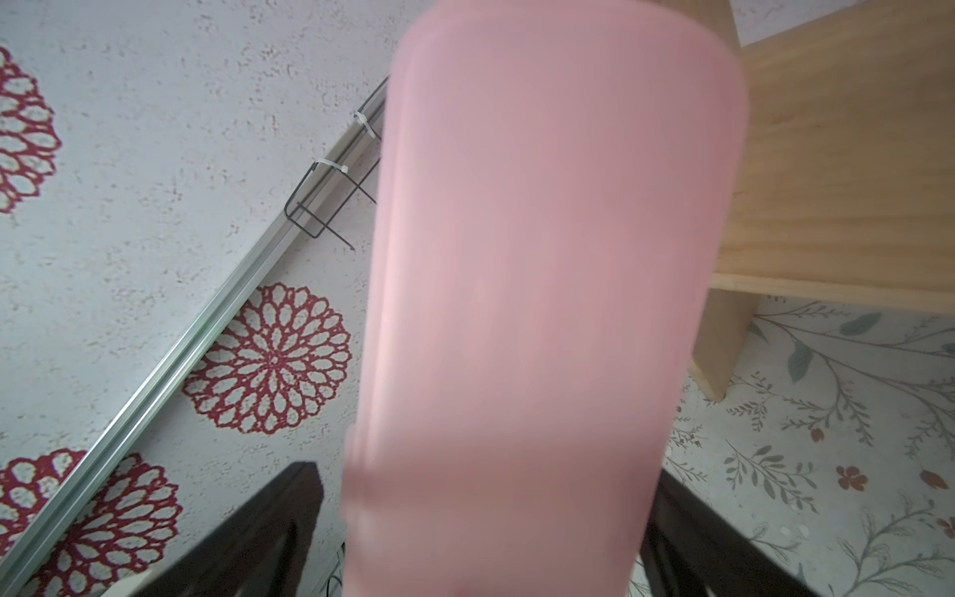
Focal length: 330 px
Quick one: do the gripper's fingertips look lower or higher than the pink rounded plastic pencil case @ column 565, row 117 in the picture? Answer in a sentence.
The gripper's fingertips are lower in the picture.
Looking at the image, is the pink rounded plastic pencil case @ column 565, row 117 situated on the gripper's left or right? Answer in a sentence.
Relative to my fingers, the pink rounded plastic pencil case @ column 565, row 117 is on my right.
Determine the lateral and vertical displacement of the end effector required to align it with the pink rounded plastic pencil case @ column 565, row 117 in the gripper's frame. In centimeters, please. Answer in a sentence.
In gripper coordinates, pointing the fingers straight at the pink rounded plastic pencil case @ column 565, row 117 calls for a shift of 1.7 centimeters to the right and 8.7 centimeters up.
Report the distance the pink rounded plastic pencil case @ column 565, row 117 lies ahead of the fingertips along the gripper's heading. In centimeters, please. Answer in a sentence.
The remaining forward travel before the fingers are even with the pink rounded plastic pencil case @ column 565, row 117 is 1.1 centimeters.
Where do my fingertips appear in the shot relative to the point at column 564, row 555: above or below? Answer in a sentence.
In the shot, the fingertips are above the point at column 564, row 555.
